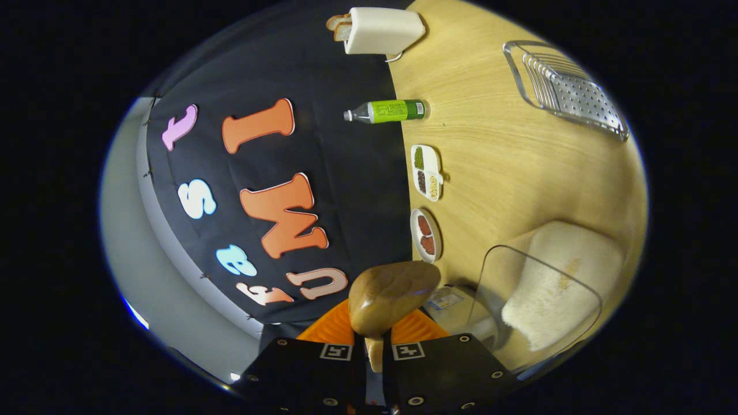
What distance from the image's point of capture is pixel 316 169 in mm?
676

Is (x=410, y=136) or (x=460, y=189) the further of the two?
(x=410, y=136)

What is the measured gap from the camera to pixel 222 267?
78.7cm

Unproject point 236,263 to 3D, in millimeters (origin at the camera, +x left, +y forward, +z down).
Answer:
(751, 791, 336)

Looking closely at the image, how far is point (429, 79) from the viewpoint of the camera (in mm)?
313

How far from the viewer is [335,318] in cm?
9.7

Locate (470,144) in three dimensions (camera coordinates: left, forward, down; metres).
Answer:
(-0.192, 0.295, -0.146)

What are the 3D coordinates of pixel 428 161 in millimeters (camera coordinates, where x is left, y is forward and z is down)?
(-158, 469, -155)

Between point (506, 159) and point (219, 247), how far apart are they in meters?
1.192

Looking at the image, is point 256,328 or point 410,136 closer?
point 410,136

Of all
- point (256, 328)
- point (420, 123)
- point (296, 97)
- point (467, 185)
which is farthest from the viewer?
point (256, 328)

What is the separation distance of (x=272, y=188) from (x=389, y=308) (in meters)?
0.725

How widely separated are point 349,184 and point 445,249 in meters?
0.455

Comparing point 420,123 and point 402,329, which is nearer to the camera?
point 402,329

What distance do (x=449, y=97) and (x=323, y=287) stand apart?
115.4 cm

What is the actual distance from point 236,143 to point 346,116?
51.4cm

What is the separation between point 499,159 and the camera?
0.766 ft

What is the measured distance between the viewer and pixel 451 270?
0.504 metres

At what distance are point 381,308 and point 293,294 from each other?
1158 mm

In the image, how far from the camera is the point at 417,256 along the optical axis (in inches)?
32.44

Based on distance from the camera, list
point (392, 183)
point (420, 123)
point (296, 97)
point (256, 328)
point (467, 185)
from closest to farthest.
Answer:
point (467, 185), point (420, 123), point (296, 97), point (392, 183), point (256, 328)

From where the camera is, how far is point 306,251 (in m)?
0.839

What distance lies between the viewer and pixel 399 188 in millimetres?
778
